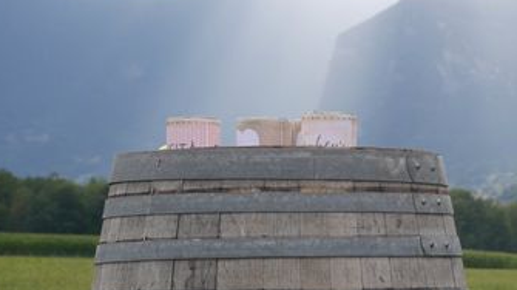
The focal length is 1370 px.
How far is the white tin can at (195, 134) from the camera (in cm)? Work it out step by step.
Endpoints: (165, 132), (220, 132)
Real span ≈ 27.9 cm
Span in the image = 220 − 165 = 55 px
Distance from the camera = focal length × real span / span in the image = 1370 × 27.9 / 55 = 695.0 cm
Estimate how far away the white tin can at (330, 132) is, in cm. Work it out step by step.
Endpoints: (297, 130), (358, 130)
Real span ≈ 29.9 cm
Span in the image = 358 − 297 = 61 px
Distance from the camera = focal length × real span / span in the image = 1370 × 29.9 / 61 = 671.5 cm
